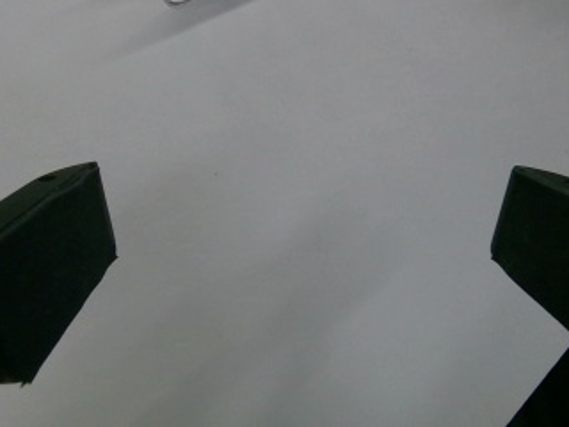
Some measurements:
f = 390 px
Q1. Please tell me whether point <344, 34> or point <436, 201> is farther from the camera.
A1. point <344, 34>

Q2. Which one is less deep in the scene, point <146, 102> or point <520, 317>?
A2. point <520, 317>

Q3. i need the depth for point <484, 374>
A3. about 6.6 inches

Q4. Point <287, 141> closer than 6.3 inches to the lens? Write 1 for yes and 0 for no.
A4. 0

Q5. what depth is point <132, 383> at
A5. about 6.0 inches

